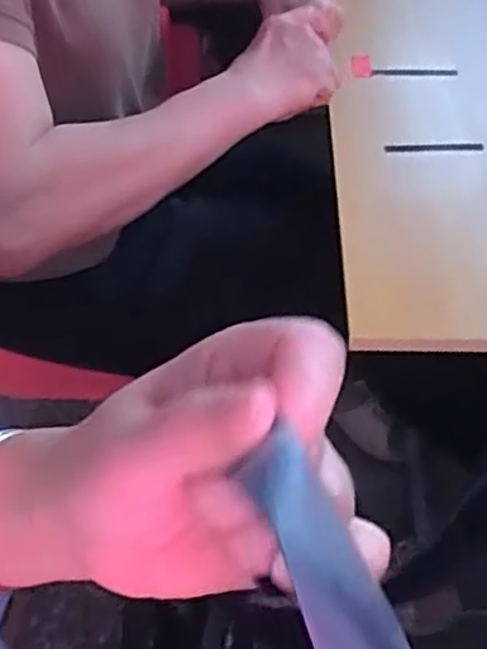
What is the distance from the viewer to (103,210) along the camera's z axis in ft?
1.757

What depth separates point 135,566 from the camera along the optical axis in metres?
0.246

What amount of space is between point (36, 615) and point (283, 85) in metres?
0.653

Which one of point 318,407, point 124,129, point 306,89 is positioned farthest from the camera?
point 306,89

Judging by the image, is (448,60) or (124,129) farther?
(448,60)

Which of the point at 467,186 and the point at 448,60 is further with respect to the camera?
the point at 448,60

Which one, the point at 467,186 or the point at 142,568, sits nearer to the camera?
the point at 142,568

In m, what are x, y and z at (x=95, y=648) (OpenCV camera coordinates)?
(-0.164, 0.356, 0.915)

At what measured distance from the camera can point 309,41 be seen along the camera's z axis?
638mm

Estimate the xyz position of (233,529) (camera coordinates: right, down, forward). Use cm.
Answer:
(-0.3, 5.0, 20.2)

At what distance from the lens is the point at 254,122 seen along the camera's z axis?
1.945 feet

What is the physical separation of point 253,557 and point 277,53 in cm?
52.7

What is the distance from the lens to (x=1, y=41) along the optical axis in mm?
524

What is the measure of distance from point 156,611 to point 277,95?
0.540m

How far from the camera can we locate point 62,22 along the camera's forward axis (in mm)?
634

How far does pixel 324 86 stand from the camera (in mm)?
645

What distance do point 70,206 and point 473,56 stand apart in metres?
0.557

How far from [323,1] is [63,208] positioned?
1.142 ft

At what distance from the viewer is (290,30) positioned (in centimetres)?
63.5

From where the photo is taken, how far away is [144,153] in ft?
1.761

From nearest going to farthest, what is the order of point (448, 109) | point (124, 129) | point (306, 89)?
1. point (124, 129)
2. point (306, 89)
3. point (448, 109)

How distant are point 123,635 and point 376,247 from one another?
0.488 metres

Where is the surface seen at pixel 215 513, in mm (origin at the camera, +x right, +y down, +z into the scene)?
(-7, 46, 201)
